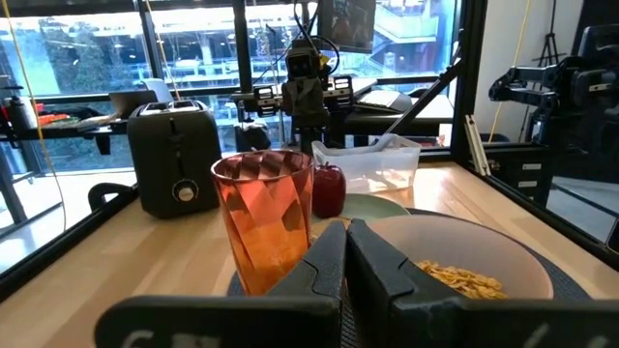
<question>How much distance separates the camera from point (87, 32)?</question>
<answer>303cm</answer>
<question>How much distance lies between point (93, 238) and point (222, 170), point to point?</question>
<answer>36cm</answer>
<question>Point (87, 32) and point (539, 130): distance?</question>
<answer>380cm</answer>
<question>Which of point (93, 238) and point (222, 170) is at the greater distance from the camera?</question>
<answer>Point (93, 238)</answer>
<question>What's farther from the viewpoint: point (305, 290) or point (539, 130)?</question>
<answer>Point (539, 130)</answer>
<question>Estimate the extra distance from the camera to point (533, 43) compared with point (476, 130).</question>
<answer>232cm</answer>
